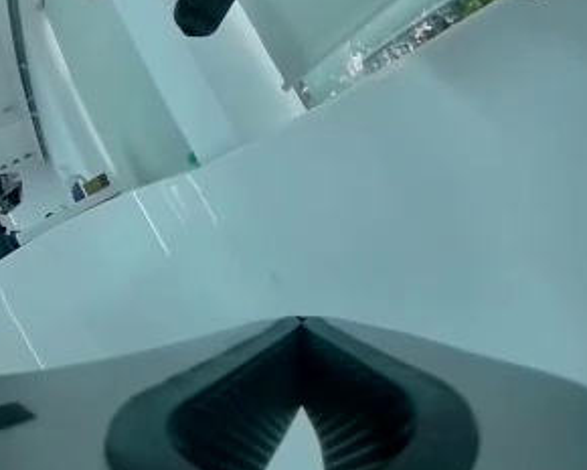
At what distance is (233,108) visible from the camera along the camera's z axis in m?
0.51

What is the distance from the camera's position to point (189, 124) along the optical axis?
0.61 meters

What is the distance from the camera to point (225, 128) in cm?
53.3

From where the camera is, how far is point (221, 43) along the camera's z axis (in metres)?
0.50

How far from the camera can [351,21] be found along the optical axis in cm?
39.8

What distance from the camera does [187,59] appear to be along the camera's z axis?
49.9 cm

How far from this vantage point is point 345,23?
40.7 cm

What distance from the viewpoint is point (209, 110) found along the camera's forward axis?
1.768ft

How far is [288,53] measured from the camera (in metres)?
0.52
